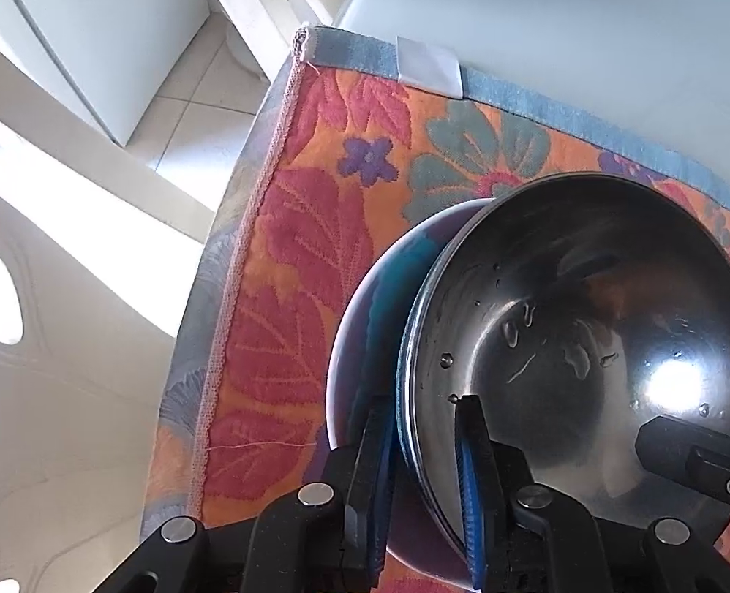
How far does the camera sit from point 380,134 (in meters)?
0.206

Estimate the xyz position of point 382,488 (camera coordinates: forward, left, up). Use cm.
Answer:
(8.7, -0.3, -4.0)

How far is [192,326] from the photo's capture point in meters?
0.193

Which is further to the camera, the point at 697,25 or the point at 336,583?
the point at 697,25

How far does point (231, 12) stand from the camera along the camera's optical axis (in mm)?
259

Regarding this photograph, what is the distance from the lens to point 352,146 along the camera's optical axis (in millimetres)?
204

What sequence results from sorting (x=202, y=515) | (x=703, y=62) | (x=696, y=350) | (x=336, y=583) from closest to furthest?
(x=336, y=583)
(x=696, y=350)
(x=202, y=515)
(x=703, y=62)

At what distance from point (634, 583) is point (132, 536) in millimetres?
322

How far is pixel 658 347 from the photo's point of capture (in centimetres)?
13.7

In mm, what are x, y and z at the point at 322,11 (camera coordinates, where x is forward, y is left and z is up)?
(341, 45, 251)

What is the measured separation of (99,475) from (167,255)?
0.151 metres

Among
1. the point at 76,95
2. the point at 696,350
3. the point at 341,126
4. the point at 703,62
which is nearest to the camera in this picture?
the point at 696,350

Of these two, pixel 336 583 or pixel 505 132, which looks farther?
pixel 505 132

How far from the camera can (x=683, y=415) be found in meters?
0.128

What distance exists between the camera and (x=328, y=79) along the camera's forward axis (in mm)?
212

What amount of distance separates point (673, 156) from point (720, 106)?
0.113m

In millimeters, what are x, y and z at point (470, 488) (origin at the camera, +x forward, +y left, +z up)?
(83, -20, -39)

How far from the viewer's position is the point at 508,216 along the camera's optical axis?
0.120 meters

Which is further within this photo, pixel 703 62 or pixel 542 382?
pixel 703 62

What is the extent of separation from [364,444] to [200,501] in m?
0.115

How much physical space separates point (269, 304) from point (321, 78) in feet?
0.388

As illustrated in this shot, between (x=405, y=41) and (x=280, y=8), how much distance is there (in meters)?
0.115

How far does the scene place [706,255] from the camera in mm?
115
